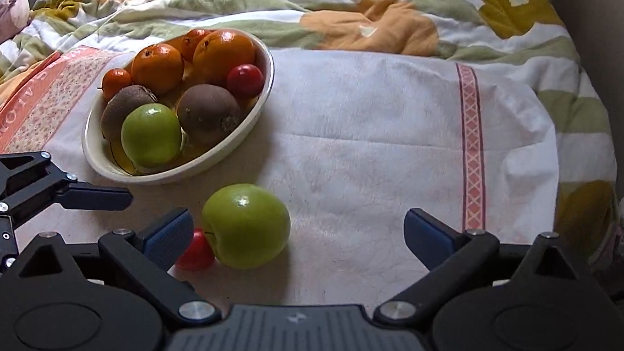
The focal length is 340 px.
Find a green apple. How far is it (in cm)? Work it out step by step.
Location: (246, 220)
Opposite edges: (230, 185), (264, 263)
Apparent span = sqrt((264 - 230)**2 + (263 - 185)**2) = 85 px
Actual span ~ 5.2 cm
Depth = focal length * actual span / apparent span = 340 * 5.2 / 85 = 20.8 cm
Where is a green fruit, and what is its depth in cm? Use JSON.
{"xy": [152, 131], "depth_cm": 25.2}
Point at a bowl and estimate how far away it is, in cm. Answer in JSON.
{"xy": [98, 153], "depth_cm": 28.2}
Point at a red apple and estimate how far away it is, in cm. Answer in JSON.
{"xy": [198, 257], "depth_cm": 20.7}
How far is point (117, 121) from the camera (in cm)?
28.5
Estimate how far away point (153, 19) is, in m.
0.890
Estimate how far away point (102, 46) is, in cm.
90.5
